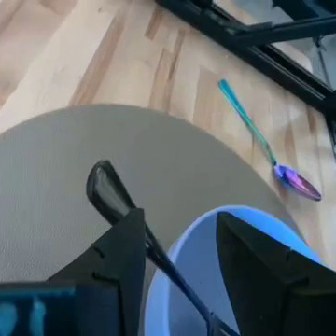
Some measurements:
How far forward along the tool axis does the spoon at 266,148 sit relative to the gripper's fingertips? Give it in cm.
31.0 centimeters forward.

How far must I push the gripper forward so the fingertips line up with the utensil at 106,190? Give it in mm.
Approximately 13 millimeters.

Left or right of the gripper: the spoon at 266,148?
Looks like right.

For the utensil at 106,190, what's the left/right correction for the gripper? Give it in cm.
Just about 3.0 centimeters to the left.

